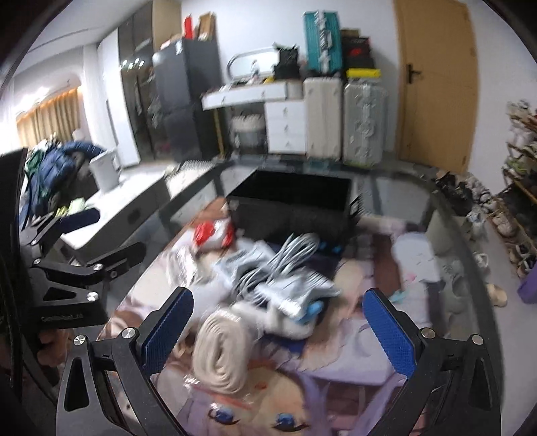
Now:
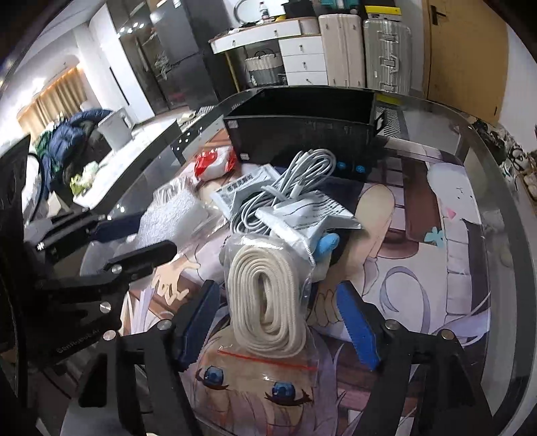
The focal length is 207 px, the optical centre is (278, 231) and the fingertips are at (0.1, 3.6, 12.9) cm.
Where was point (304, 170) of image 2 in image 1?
[295, 253]
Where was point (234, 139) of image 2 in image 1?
[232, 217]
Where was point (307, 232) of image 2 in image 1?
[298, 301]
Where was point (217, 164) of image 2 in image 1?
[217, 238]
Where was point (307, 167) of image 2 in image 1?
[297, 251]
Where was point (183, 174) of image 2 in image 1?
[183, 242]
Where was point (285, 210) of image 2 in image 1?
[280, 284]
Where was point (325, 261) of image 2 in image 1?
[312, 322]
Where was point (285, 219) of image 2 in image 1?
[281, 292]
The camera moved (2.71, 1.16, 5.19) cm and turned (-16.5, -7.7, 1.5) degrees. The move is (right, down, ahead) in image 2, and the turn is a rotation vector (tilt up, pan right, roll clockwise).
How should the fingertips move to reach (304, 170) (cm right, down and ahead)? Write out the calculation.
In image 1: (295, 253)
Lens distortion: too large to triangulate
Depth ~ 20.0 cm
Right of the camera ~ 2.6 cm
Down from the camera ~ -6.2 cm
Offset = (right, down, depth) - fingertips = (2.6, -6.2, 20.0) - (0.1, 3.6, 12.9) = (2.5, -9.8, 7.1) cm
Between the fingers? no
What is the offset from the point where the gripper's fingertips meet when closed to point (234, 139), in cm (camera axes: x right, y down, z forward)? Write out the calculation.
In image 1: (232, 217)
Lens distortion: too large to triangulate
Depth ~ 25.2 cm
Right of the camera ~ -5.9 cm
Down from the camera ~ -12.4 cm
Offset = (right, down, depth) - fingertips = (-5.9, -12.4, 25.2) - (0.1, 3.6, 12.9) = (-6.0, -16.0, 12.3) cm
Between the fingers? no
